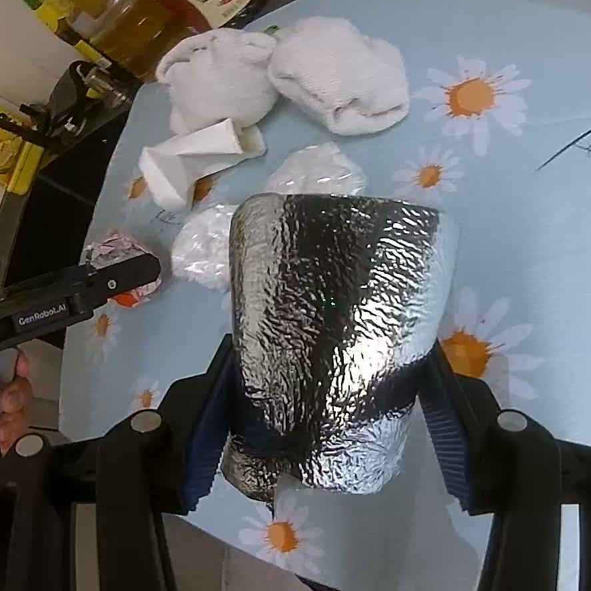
the silver foil bag breadth: 0.049 meters
depth to the silver foil bag: 0.097 meters
